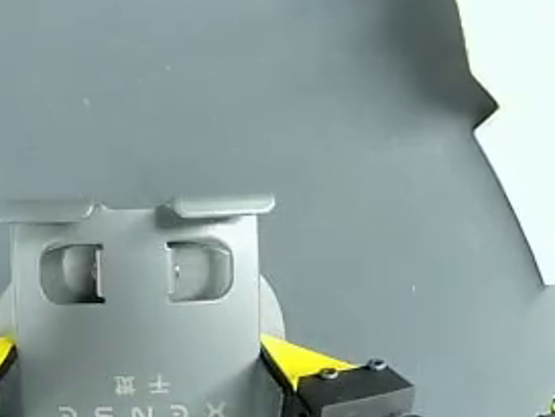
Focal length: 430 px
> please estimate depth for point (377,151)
It's about 11.6 in away.
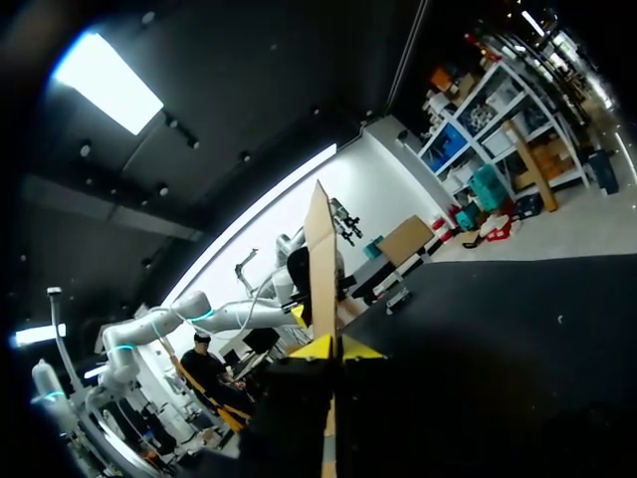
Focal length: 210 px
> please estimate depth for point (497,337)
It's about 8.1 in away.
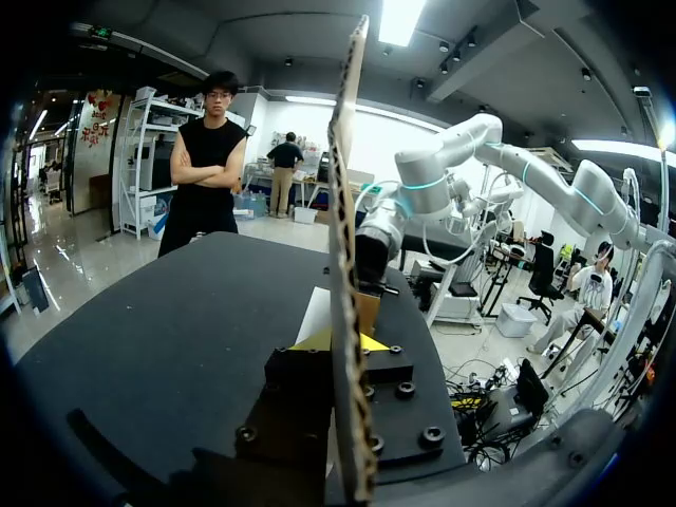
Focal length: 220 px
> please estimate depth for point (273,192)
It's about 160.5 in away.
